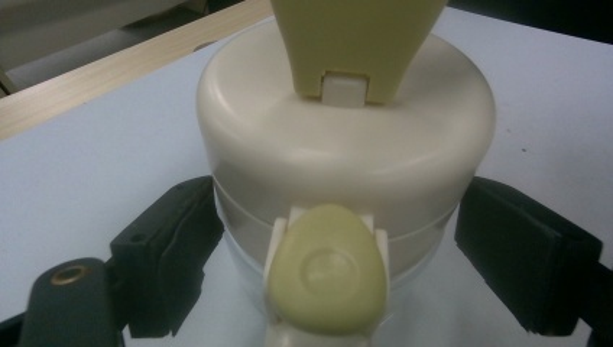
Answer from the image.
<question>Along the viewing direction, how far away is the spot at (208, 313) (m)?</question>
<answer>About 0.150 metres from the camera.</answer>
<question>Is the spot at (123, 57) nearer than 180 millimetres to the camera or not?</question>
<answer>no</answer>
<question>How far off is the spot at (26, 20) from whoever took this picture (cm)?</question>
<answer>Depth: 107.3 centimetres.</answer>
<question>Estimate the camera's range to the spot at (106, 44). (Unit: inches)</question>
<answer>I'd say 59.2 inches.</answer>
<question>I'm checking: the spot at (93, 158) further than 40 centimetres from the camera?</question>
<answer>no</answer>
